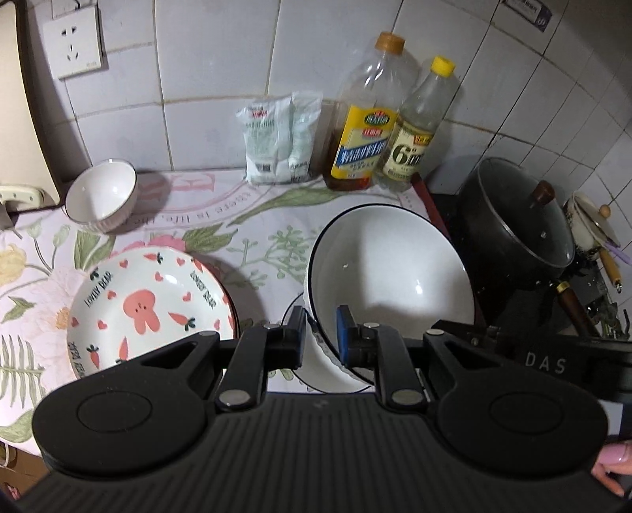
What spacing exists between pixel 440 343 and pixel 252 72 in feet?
1.239

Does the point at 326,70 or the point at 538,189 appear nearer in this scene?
the point at 326,70

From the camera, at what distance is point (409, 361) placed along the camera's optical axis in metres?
0.078

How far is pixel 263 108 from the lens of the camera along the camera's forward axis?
1.178ft

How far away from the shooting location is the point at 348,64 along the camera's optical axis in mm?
347

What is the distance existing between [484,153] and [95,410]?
2.211 feet

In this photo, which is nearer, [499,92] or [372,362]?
[372,362]

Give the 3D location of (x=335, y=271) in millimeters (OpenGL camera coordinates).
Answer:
(11, -18, -193)

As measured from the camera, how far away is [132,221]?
0.365m

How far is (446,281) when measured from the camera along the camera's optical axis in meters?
0.191

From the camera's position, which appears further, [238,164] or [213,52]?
[238,164]

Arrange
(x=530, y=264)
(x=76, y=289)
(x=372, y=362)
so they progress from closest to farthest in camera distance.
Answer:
(x=372, y=362)
(x=76, y=289)
(x=530, y=264)

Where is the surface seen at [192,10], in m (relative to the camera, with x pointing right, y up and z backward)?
(-0.146, 0.270, -0.238)

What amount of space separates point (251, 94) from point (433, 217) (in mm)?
353

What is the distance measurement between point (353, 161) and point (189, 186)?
0.254 metres

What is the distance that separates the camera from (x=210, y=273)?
0.300 m

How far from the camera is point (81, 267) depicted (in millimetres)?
310

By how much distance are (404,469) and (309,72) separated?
413mm

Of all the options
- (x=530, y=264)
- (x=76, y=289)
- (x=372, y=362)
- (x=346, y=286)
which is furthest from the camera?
(x=530, y=264)

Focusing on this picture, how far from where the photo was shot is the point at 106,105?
0.990ft

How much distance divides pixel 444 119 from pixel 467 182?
4.67 inches

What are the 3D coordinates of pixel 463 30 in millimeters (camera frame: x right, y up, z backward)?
(208, 308, -304)

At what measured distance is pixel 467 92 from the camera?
40.6 cm
